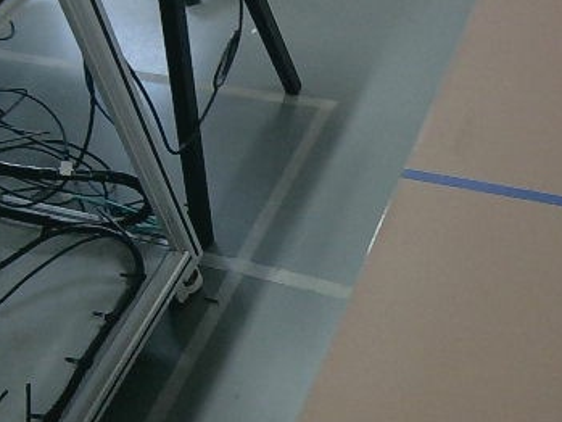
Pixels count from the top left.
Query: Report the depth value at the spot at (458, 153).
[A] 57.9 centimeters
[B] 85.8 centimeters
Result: [A]
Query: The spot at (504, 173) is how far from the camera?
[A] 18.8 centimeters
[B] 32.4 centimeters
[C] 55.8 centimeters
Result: [C]
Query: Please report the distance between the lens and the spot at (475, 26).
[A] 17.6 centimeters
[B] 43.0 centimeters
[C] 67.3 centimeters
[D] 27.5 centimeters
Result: [C]
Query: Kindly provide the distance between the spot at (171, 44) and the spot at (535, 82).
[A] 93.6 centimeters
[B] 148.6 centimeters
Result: [A]
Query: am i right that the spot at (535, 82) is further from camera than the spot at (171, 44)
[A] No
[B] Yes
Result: [A]
